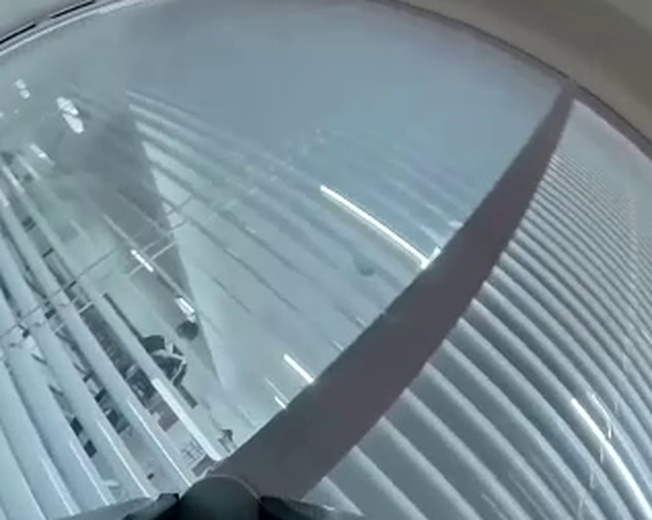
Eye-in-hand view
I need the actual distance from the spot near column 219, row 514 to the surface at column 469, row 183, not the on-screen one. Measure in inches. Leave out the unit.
12.0
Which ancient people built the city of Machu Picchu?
The Inca
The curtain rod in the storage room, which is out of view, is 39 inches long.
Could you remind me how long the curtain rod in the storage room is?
The curtain rod is 39 inches long.
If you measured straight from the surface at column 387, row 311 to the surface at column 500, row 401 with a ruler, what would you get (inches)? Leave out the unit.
3.1
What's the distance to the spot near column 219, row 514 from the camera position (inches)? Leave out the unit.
3.3
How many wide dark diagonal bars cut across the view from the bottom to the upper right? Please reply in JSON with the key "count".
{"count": 1}
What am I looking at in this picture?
It's a wide-angle, tilted view of glass with pale horizontal blinds, a dark post running between the panes, and bright streaks of light showing in the glass.
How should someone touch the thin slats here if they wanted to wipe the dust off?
Gently, without bending them
